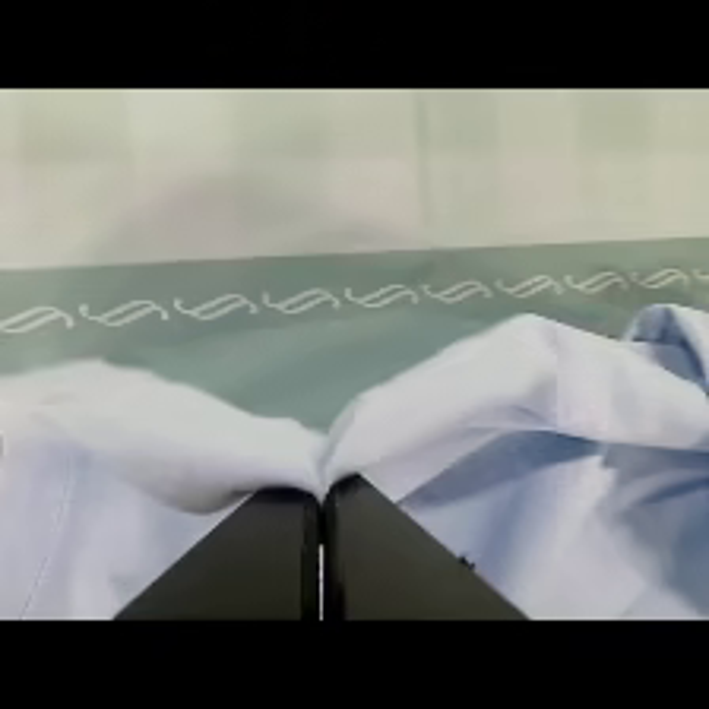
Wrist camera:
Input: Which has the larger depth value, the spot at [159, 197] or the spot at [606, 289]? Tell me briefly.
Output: The spot at [606, 289] is farther.
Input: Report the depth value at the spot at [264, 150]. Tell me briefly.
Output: It's 12.1in away.
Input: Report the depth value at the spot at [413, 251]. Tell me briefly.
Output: Estimated at 12.8in.
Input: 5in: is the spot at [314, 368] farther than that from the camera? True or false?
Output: true
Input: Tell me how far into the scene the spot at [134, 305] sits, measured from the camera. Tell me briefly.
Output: It's roughly 11.5in from the lens.
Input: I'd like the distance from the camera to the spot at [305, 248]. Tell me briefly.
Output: Around 12.3in.
